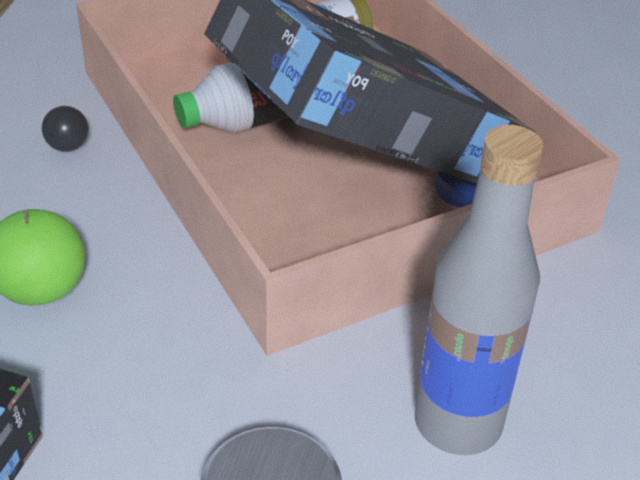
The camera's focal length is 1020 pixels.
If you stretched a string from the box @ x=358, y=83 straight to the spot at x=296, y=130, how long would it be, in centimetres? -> 23
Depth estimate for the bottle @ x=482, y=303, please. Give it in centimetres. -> 57
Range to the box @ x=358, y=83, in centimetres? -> 69
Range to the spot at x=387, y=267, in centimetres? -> 72
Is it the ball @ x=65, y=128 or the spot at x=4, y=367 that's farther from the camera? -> ball @ x=65, y=128
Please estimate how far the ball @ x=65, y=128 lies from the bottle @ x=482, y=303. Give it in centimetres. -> 44
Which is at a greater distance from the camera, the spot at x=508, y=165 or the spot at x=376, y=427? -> spot at x=376, y=427
